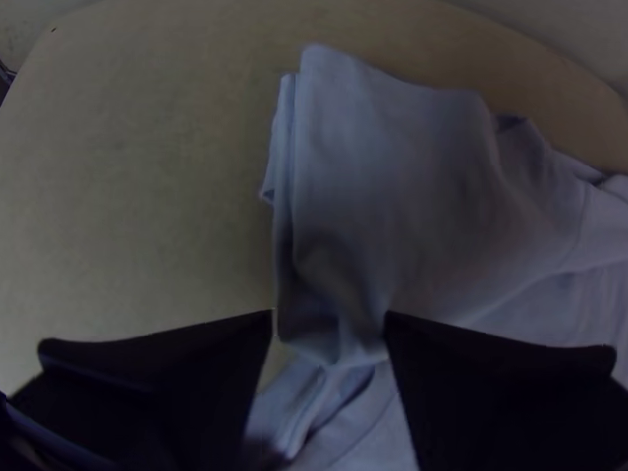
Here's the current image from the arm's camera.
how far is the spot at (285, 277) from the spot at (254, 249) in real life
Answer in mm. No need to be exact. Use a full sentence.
The vector from the spot at (254, 249) to the spot at (285, 277) has a length of 28 mm.

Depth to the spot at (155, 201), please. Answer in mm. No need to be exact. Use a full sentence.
The spot at (155, 201) has a depth from the camera of 148 mm.

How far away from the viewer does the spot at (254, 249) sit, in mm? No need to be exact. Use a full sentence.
The spot at (254, 249) sits 147 mm from the camera.

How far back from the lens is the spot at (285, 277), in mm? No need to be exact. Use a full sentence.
Relative to the camera, the spot at (285, 277) sits at a depth of 127 mm.

